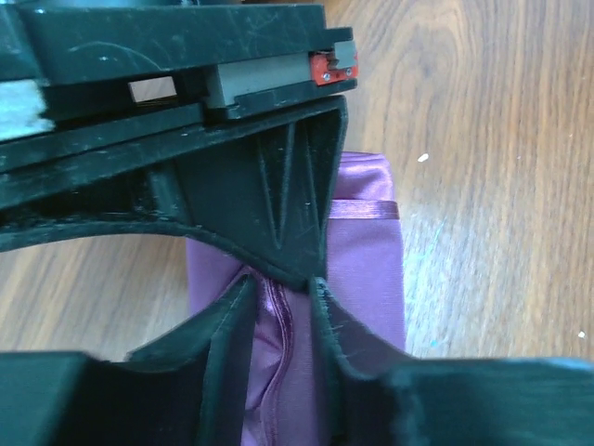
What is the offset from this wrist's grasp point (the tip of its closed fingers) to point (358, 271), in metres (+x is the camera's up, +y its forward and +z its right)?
(0.004, 0.011, 0.033)

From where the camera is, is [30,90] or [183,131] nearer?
[30,90]

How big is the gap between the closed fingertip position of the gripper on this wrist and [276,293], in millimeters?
5

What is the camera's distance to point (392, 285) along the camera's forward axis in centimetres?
16.2

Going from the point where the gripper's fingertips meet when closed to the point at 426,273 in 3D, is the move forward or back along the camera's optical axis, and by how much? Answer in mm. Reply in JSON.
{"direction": "forward", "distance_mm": 25}

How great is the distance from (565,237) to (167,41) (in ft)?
0.652

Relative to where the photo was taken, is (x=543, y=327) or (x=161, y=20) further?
(x=543, y=327)

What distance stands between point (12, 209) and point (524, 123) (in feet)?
0.733

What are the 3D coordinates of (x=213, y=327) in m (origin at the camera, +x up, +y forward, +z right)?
(-0.026, 0.091, -0.023)

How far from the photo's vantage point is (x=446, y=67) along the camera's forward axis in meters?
0.202

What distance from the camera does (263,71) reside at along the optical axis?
8.5 cm

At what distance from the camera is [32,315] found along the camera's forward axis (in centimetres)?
16.2

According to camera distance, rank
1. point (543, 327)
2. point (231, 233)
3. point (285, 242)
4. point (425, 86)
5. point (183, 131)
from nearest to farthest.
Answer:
point (183, 131) < point (231, 233) < point (285, 242) < point (543, 327) < point (425, 86)

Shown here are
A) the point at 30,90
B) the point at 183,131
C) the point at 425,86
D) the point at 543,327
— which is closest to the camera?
the point at 30,90

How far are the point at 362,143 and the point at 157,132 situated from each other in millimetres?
130

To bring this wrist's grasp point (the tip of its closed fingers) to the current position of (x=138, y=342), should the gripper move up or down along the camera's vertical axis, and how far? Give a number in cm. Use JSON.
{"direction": "down", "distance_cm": 2.8}

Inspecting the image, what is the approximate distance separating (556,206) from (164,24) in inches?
7.79

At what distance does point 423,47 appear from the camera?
0.204 meters

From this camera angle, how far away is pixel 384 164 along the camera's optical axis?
6.54 inches

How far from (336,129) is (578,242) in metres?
0.147

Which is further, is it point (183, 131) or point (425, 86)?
point (425, 86)

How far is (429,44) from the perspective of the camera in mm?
205

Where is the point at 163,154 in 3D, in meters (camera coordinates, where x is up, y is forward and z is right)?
(0.015, 0.077, -0.030)

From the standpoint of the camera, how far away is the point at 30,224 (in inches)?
2.55

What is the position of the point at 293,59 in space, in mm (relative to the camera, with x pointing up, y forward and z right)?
(42, 90, -2)

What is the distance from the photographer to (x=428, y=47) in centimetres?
20.4
